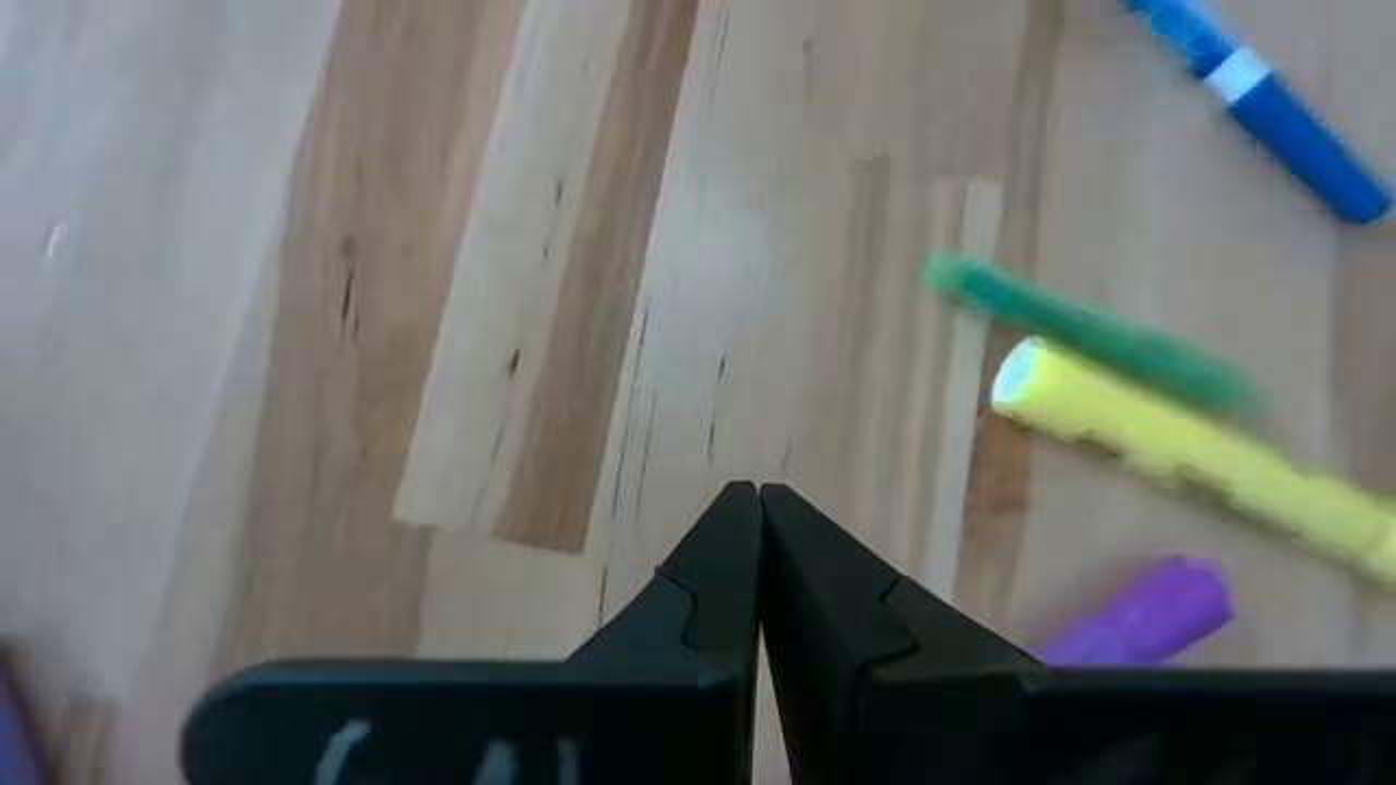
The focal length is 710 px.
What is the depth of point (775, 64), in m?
0.18
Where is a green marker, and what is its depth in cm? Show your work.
Position in the image: (1087, 347)
Endpoints: (928, 263), (1261, 405)
Size in the image = √((1261 − 928)² + (405 − 263)²) = 362 px
Actual size ≈ 9.4 cm
Depth = focal length × actual size ÷ size in the image = 710 × 9.4 ÷ 362 = 18.4 cm
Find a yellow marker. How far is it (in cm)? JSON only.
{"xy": [1187, 454], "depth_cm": 15.9}
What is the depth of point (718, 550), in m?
0.08
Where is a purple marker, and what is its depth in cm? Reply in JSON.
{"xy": [1135, 618], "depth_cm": 15.6}
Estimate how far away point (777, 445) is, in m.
0.17
